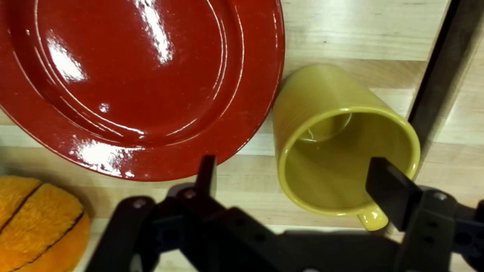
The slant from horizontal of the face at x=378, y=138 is 84 degrees.
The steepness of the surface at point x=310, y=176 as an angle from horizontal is 89 degrees.
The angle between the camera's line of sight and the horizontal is 59 degrees.
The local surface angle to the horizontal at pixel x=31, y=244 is 58 degrees.
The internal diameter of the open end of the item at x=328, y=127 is 8 centimeters.
